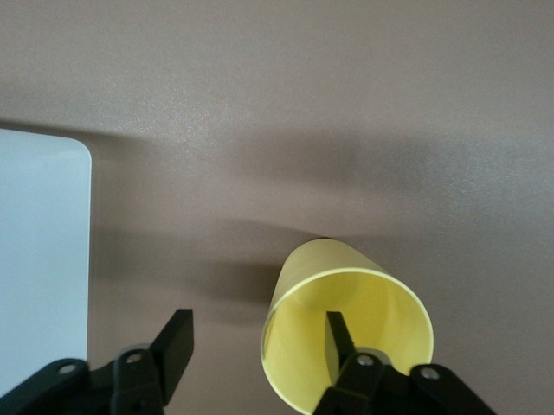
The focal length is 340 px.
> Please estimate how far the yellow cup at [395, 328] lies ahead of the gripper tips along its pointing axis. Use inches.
0.6 in
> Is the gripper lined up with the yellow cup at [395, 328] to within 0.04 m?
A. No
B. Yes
A
